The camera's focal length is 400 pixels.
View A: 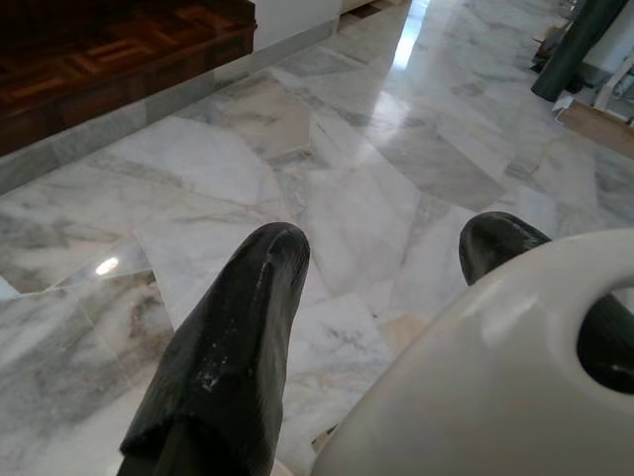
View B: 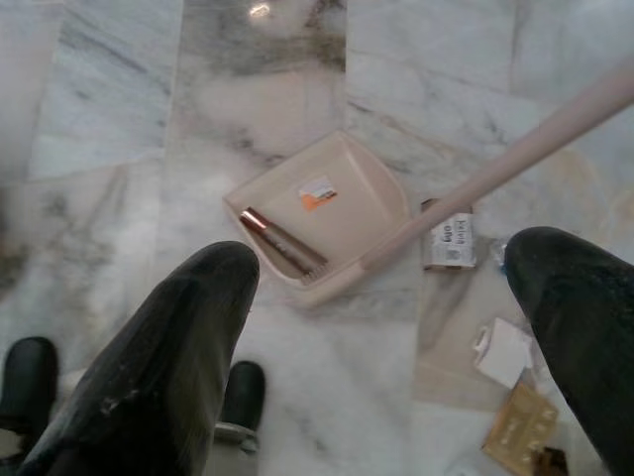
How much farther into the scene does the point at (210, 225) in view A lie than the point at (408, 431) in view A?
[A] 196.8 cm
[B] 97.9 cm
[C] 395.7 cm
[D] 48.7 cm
B
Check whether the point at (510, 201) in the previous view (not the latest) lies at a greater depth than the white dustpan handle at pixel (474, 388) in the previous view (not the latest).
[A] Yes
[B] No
A
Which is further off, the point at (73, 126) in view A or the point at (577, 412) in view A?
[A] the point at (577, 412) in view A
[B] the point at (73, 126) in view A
B
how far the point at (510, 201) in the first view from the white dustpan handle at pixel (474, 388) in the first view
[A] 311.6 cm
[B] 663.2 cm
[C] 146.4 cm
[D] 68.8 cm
C
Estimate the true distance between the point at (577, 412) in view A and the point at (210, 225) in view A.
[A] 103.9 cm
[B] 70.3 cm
A
